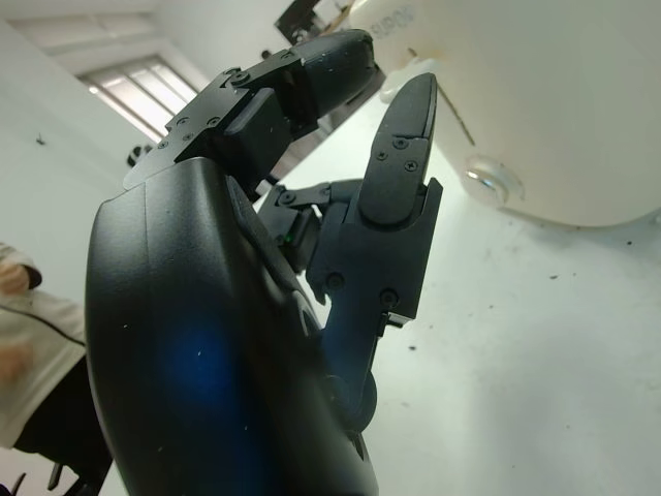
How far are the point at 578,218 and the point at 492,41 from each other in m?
0.114

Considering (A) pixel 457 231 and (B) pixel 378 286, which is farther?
(A) pixel 457 231

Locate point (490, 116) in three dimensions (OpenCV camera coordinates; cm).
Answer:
(8.4, -6.2, 15.4)

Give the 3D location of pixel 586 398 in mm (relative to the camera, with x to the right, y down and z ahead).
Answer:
(123, 74, 141)

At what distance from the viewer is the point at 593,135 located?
0.426 ft

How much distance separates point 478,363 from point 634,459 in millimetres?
78

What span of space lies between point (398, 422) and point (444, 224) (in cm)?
16.3

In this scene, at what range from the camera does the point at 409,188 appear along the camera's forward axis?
8.5 centimetres

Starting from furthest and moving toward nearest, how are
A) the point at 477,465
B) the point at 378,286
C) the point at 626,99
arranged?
the point at 477,465
the point at 626,99
the point at 378,286

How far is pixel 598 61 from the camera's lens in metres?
0.109

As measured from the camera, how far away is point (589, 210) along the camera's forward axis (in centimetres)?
16.4

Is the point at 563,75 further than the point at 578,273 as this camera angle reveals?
No

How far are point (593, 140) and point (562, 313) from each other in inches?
3.68

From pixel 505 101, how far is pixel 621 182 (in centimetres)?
6.6

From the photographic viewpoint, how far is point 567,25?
0.345ft

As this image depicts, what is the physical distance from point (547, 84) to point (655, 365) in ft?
0.427

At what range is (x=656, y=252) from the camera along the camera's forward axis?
0.499 ft

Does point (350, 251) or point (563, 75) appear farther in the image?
point (563, 75)

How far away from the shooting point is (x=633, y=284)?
0.499 ft

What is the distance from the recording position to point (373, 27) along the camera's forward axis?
0.519ft

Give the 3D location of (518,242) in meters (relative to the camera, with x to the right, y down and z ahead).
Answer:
(0.137, 0.002, 0.214)

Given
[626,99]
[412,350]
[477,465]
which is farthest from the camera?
[412,350]

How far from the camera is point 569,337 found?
16.0 centimetres
